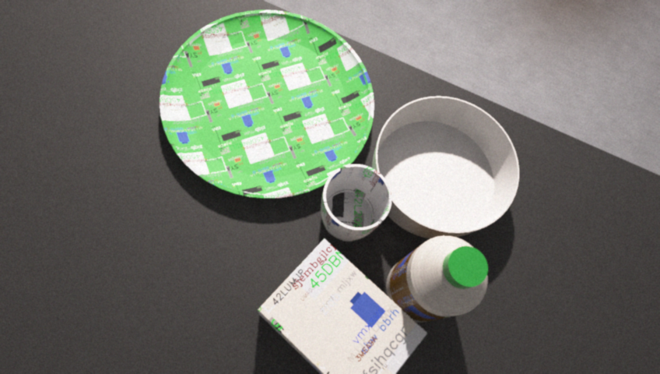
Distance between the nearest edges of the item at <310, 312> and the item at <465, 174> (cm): 7 cm
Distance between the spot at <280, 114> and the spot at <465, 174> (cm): 21 cm
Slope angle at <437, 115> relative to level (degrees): 83 degrees
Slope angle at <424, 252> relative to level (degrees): 54 degrees
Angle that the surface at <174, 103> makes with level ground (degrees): 30 degrees
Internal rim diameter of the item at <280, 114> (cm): 22 cm
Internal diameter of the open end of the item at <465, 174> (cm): 14 cm
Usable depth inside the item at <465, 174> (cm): 5 cm
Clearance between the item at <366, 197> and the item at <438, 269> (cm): 4 cm
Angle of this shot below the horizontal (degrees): 70 degrees
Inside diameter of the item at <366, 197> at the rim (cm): 6 cm
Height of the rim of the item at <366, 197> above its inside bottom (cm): 6 cm
